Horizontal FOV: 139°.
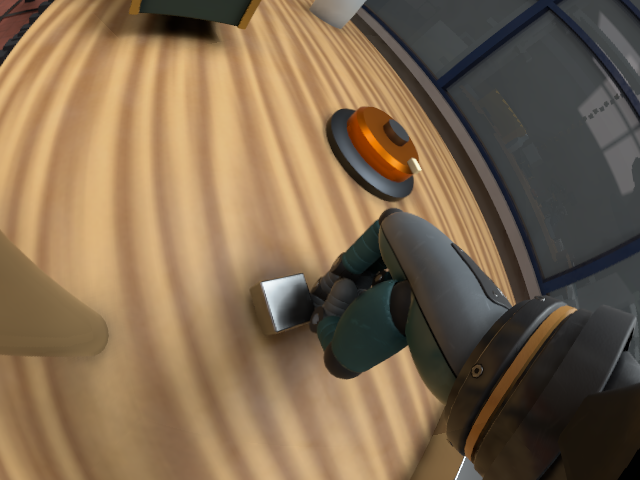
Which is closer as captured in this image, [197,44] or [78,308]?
[78,308]

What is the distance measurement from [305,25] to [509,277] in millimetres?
1828

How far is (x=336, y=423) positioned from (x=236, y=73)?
0.37 metres

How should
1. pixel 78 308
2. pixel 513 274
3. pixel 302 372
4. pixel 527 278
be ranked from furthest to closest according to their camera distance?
pixel 513 274 → pixel 527 278 → pixel 302 372 → pixel 78 308

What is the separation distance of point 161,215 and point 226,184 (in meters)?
0.06

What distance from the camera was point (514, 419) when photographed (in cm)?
3.7

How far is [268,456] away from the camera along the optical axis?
132 millimetres

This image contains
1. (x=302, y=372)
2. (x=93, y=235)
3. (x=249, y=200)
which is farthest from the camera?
(x=249, y=200)

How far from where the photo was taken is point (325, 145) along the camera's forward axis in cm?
29.3

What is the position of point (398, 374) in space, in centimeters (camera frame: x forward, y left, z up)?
(22.1, -7.5, -12.8)

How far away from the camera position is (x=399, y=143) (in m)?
0.30

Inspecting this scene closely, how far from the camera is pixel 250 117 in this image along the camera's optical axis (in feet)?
0.80

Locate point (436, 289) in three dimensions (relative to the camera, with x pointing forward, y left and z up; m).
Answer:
(0.082, -0.039, -0.017)

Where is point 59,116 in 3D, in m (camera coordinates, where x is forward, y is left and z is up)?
(0.124, 0.218, 0.103)

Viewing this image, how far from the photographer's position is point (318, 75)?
0.37 meters

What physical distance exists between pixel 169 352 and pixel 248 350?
0.05 metres

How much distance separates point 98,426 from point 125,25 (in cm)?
41.5

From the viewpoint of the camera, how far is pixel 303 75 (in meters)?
0.34

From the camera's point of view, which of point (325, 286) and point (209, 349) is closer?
point (209, 349)

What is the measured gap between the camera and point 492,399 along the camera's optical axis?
45mm

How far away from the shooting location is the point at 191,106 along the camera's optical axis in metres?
0.21

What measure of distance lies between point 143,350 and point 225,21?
355 mm

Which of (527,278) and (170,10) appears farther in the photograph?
(527,278)
